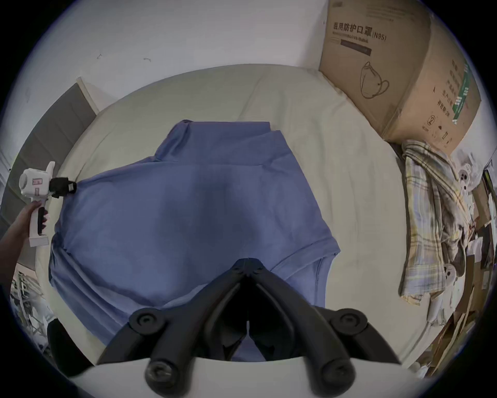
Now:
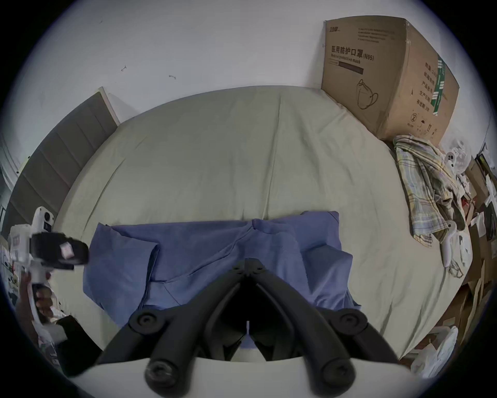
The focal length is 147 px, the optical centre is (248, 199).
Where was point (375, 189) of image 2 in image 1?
[366, 228]
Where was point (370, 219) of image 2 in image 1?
[341, 281]
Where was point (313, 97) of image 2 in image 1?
[305, 79]
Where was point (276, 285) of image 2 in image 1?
on the gripper
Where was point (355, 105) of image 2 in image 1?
[358, 92]
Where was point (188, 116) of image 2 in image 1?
[151, 106]
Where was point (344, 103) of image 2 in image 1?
[344, 89]
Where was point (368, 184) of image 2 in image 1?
[357, 219]
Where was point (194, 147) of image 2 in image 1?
[137, 152]
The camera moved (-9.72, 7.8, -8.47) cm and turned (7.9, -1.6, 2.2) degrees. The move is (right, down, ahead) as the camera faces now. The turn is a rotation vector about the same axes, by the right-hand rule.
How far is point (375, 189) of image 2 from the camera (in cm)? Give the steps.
In image 1: (366, 228)
Lens distortion: too large to triangulate
Estimated depth ≈ 24.0 cm
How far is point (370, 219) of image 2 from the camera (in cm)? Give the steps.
In image 1: (341, 281)
Lens distortion: too large to triangulate
Estimated depth ≈ 20.6 cm
